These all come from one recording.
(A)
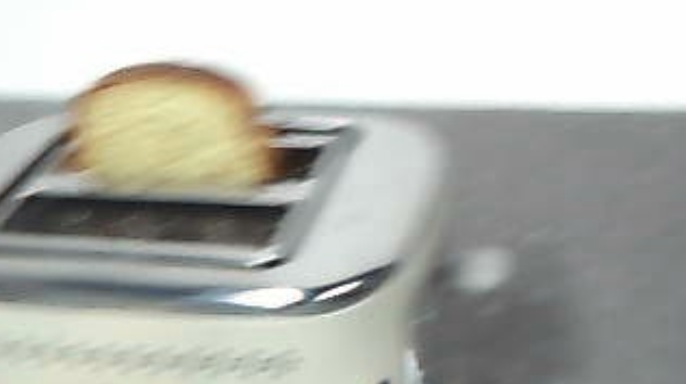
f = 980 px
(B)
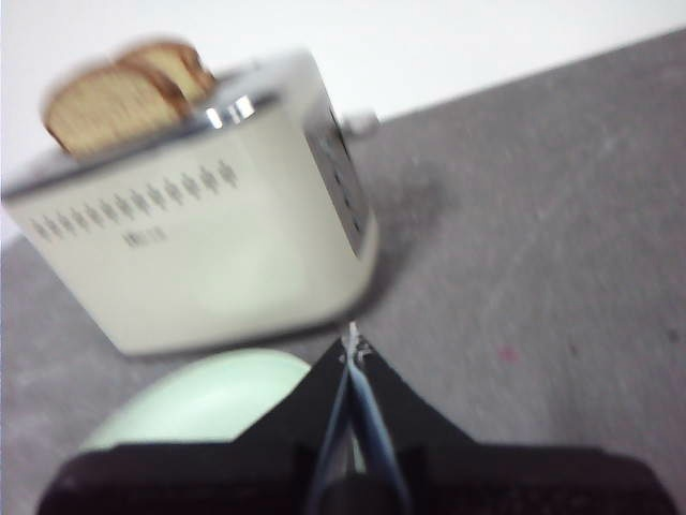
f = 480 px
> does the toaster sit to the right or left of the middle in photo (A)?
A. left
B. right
A
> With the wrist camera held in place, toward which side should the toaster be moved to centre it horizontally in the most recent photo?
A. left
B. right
B
